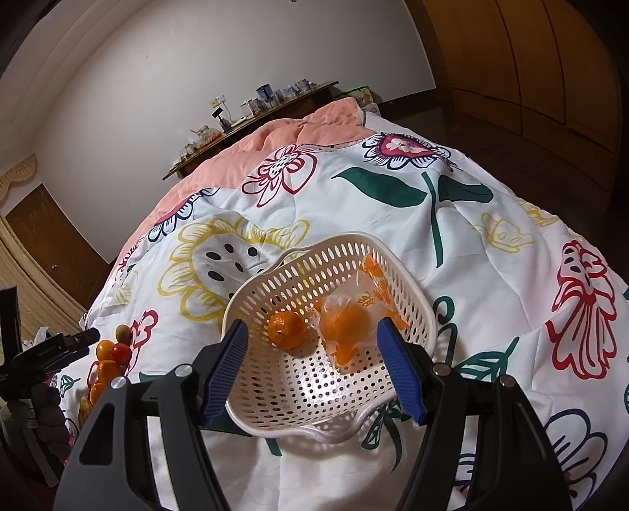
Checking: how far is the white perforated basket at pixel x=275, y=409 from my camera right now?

184 mm

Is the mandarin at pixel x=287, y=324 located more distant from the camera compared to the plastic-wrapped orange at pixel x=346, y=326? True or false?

true

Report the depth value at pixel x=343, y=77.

2188 mm

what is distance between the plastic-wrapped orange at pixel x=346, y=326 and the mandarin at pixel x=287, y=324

68 mm

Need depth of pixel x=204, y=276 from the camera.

261 mm

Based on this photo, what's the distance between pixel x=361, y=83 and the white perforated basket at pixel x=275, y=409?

3091 mm

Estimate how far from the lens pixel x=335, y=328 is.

197 mm

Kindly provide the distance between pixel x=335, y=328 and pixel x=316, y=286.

63 mm

